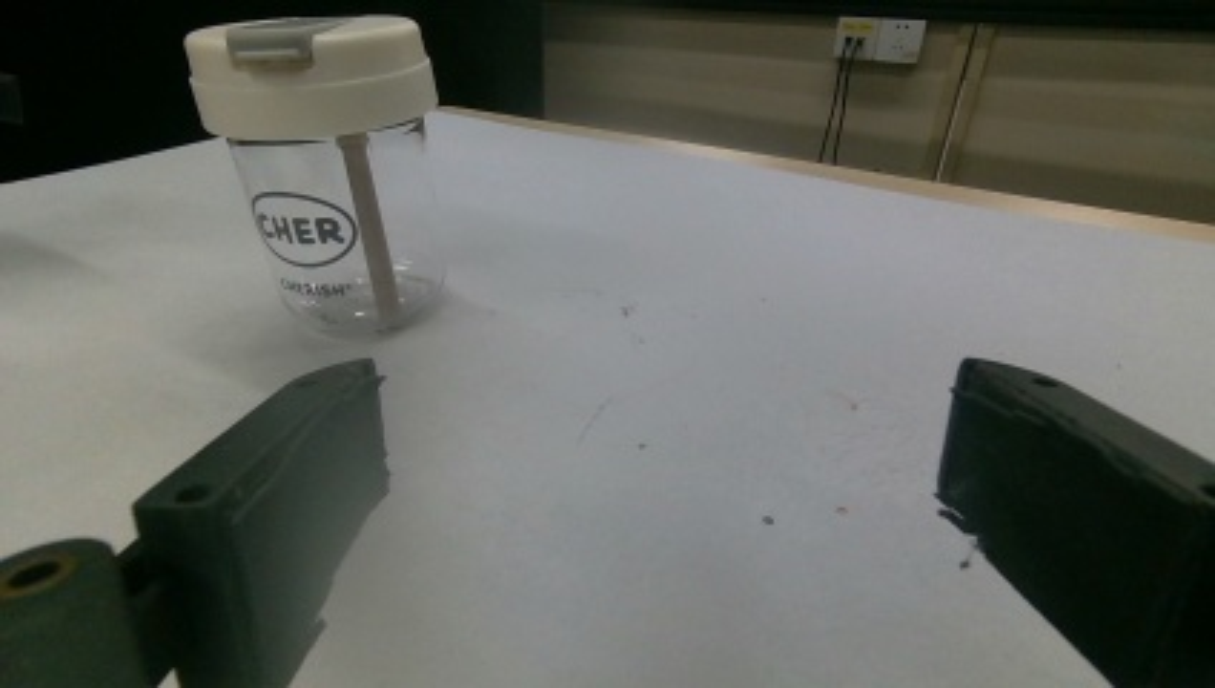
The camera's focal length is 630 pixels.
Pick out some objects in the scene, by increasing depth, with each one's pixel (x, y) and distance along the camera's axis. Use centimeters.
- clear plastic cup: [322, 121], 20.5 cm
- white wall socket: [884, 41], 129.6 cm

